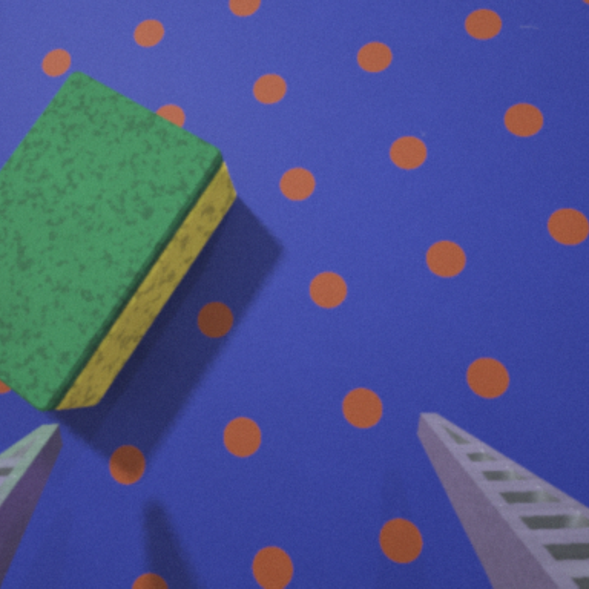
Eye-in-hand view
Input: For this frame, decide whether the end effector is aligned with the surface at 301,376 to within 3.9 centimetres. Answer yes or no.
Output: yes
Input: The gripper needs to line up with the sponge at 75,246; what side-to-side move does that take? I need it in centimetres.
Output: left by 4.7
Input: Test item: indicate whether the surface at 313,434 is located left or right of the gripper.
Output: right
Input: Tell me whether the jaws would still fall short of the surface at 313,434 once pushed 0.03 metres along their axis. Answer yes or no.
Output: no
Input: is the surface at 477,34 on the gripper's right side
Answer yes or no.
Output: yes
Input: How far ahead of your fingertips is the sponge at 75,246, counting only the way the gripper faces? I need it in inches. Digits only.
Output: 1.1
